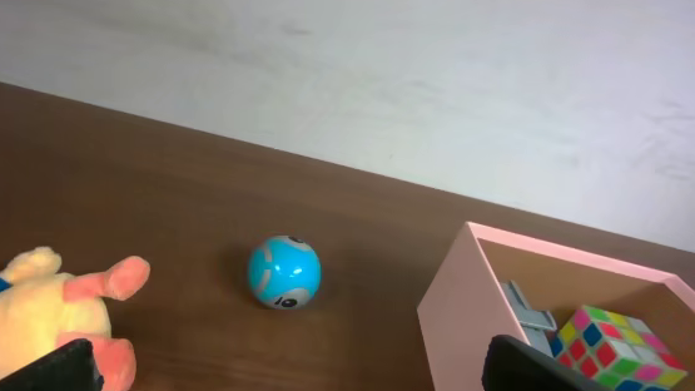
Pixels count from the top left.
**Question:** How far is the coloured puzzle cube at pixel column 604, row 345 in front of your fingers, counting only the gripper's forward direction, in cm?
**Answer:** Close to 17.1 centimeters.

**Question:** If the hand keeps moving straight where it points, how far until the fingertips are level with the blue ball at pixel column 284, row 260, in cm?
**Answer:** 19.5 centimeters forward.

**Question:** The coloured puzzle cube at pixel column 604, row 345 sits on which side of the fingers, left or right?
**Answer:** Right, judging by the image.

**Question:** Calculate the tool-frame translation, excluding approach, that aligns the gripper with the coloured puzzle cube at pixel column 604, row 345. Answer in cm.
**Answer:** The gripper should go 24.5 centimeters right and 16.1 centimeters down.

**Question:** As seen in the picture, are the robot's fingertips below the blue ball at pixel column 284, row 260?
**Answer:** Yes.

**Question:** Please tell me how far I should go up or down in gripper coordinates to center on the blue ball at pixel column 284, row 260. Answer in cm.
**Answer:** In the gripper's own frame, the vertical correction needed to align with the blue ball at pixel column 284, row 260 is 9.6 centimeters down.

